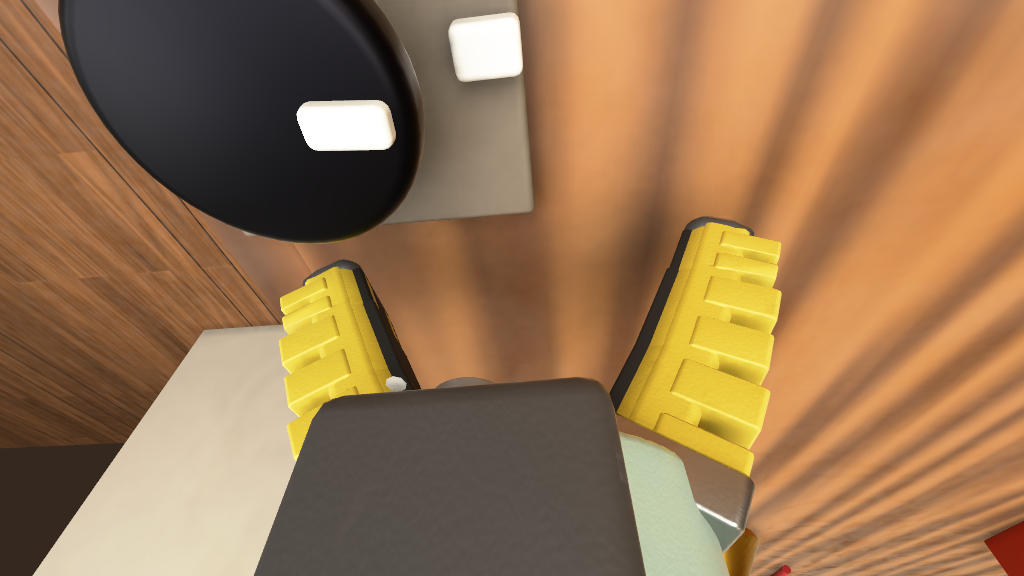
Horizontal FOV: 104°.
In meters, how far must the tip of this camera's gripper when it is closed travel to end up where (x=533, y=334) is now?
0.065

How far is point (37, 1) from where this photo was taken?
0.326 ft

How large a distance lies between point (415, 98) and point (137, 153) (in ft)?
0.183

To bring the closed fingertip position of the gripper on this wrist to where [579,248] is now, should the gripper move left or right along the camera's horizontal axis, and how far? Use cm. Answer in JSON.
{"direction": "right", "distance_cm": 2.3}

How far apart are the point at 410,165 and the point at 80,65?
5.5 cm

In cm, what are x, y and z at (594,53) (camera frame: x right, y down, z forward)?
(2.2, -6.2, 10.7)

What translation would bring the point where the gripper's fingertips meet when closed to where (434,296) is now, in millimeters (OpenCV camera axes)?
(-36, 5, 43)

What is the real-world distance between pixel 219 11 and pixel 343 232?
0.043 metres

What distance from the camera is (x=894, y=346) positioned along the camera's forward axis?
196mm

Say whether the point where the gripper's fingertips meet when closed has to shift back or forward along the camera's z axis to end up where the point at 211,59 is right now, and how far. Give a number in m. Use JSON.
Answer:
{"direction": "back", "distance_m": 0.064}

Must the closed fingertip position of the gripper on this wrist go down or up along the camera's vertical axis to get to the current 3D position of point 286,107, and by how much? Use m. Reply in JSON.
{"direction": "up", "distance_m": 0.031}

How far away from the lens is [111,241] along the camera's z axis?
1456mm

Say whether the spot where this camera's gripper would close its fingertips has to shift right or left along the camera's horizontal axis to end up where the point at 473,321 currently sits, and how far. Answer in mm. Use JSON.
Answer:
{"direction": "left", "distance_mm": 20}

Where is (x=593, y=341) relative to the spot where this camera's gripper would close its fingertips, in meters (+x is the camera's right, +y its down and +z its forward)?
(0.036, 0.027, 0.064)

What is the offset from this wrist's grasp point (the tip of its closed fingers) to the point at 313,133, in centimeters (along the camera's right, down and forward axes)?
(-3.8, -2.6, -5.9)

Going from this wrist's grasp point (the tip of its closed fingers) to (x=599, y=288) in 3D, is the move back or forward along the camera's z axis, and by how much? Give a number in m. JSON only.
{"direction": "forward", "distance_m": 0.039}

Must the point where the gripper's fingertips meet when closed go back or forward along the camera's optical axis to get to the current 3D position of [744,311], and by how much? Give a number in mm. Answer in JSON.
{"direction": "back", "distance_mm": 41}

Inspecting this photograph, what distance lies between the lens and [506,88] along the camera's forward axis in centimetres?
10.4

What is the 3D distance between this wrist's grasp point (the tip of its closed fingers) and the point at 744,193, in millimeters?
82

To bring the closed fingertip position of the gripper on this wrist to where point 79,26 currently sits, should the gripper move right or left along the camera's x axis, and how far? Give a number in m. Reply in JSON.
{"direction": "left", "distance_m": 0.071}
